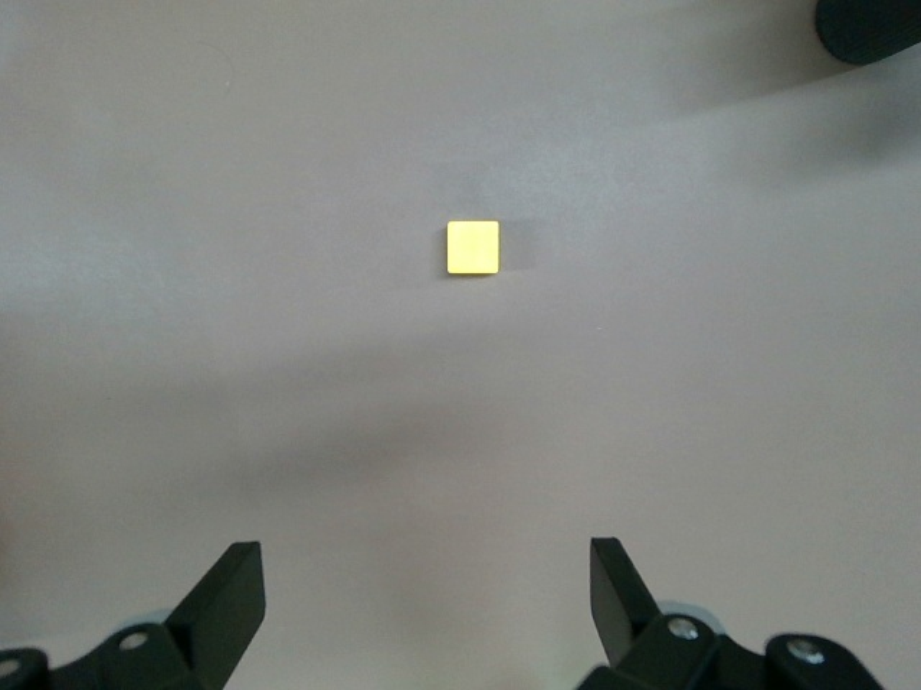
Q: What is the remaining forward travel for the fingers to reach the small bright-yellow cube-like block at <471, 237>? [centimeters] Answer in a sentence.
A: Measured along the approach axis, the fingertips are short of the small bright-yellow cube-like block at <471, 237> by 39.8 centimeters.
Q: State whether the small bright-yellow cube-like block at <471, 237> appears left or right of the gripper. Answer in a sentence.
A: The small bright-yellow cube-like block at <471, 237> is positioned to the gripper's right.
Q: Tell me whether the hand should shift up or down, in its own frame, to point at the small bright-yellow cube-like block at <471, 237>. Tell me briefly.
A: It's up.
